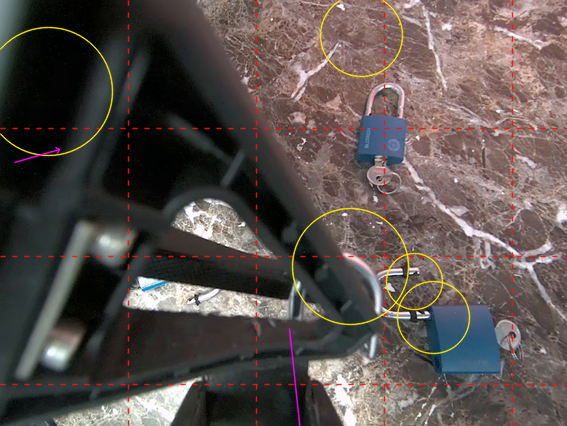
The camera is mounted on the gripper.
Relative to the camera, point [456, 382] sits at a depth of 216 mm.
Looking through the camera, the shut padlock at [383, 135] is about 254 mm away.
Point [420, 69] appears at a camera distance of 286 mm.
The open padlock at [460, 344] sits 208 mm from the camera.
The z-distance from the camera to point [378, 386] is 215 mm.
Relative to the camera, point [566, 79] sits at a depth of 279 mm.
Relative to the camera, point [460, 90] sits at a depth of 279 mm.
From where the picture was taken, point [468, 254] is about 241 mm away.
